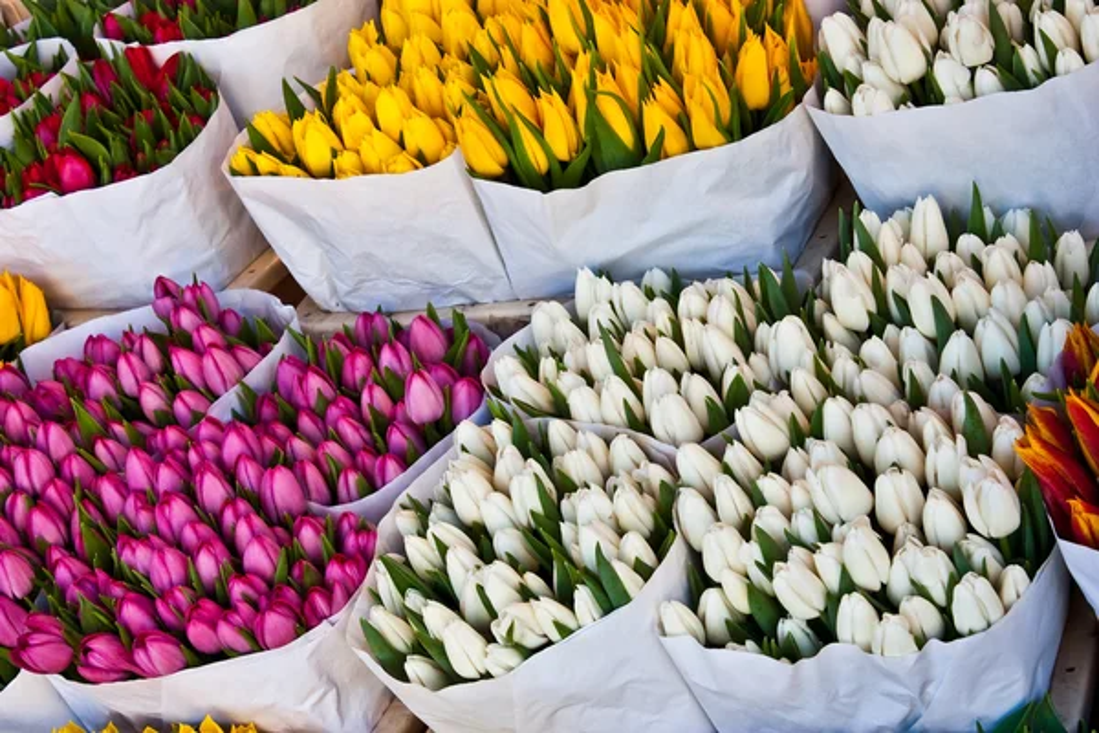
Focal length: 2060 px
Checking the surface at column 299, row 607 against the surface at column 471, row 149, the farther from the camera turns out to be the surface at column 471, row 149.
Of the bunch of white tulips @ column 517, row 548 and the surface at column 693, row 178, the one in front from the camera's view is the bunch of white tulips @ column 517, row 548.
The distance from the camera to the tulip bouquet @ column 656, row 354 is 1.83 meters.
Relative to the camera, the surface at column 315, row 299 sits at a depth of 2.25 meters.
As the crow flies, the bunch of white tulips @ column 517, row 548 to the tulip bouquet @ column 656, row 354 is 0.25 meters.
